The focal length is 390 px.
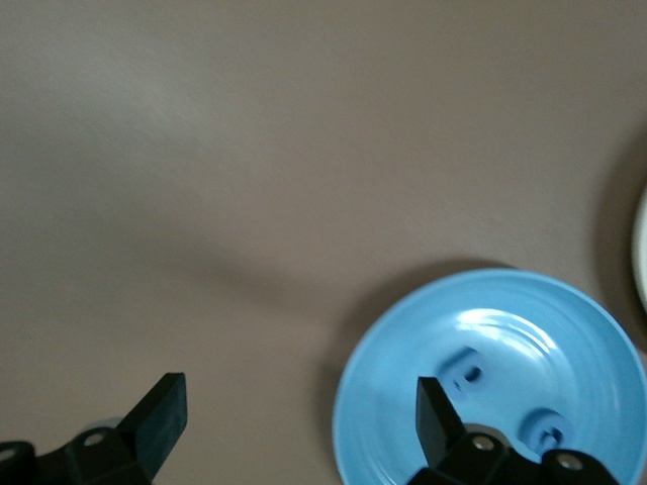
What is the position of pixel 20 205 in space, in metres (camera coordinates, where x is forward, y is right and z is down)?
(0.249, -0.197, -0.026)

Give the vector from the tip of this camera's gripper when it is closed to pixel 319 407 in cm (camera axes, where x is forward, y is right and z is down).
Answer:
(9.8, 0.6, 4.6)

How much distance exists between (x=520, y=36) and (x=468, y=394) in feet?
0.761

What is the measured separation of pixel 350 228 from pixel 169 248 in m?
0.117

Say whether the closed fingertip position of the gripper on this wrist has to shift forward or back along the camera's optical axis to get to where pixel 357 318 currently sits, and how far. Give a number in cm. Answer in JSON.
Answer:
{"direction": "forward", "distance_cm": 9.4}

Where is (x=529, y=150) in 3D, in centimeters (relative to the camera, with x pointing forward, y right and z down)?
(25.1, 13.0, -6.2)

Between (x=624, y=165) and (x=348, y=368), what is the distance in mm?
221

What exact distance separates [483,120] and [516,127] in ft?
0.071

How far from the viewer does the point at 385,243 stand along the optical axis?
0.254 metres

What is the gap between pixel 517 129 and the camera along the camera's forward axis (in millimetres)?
249

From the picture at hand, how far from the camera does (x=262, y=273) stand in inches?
10.02

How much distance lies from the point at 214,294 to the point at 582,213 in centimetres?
24.6

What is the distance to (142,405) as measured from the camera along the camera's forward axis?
0.403 feet

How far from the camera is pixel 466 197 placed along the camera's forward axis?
0.828 ft

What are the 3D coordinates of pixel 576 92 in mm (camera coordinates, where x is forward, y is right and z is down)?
(248, 160, -99)

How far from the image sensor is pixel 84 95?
0.802 feet

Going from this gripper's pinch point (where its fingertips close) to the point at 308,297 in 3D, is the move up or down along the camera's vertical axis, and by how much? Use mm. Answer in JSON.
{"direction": "up", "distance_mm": 29}

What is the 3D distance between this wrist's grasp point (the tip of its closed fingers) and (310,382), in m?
0.100

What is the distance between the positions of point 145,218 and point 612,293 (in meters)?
0.311

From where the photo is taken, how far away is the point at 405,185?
251 mm

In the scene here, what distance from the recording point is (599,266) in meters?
0.257

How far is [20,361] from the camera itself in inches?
10.13
